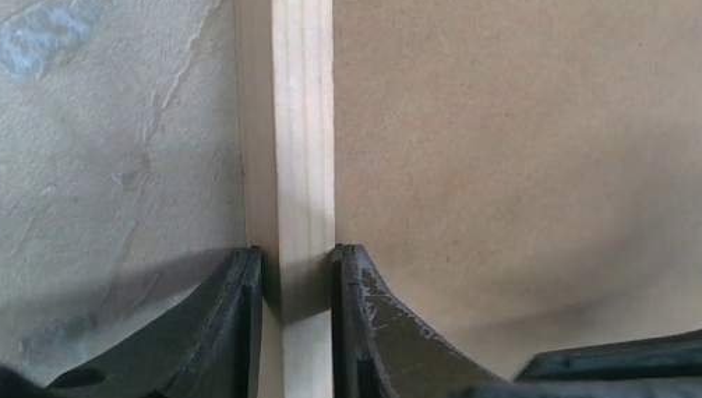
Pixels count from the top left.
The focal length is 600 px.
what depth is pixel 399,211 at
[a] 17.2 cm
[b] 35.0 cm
[a]
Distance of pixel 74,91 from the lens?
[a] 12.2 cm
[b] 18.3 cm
[a]
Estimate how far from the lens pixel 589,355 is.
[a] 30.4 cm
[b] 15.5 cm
[b]
